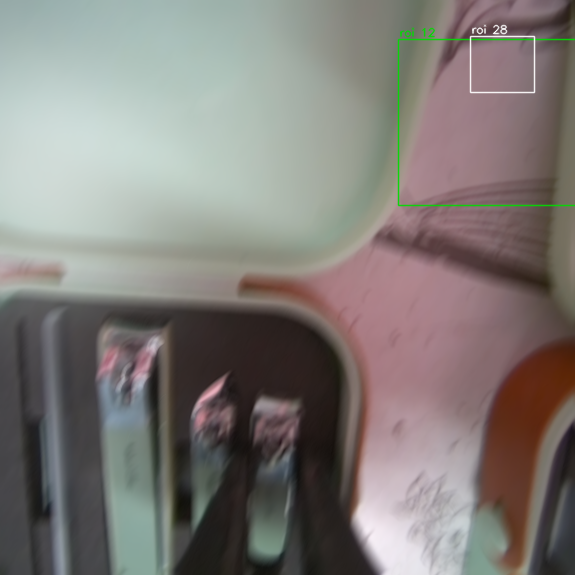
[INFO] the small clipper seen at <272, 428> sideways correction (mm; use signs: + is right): -1
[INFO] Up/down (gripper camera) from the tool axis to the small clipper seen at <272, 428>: up
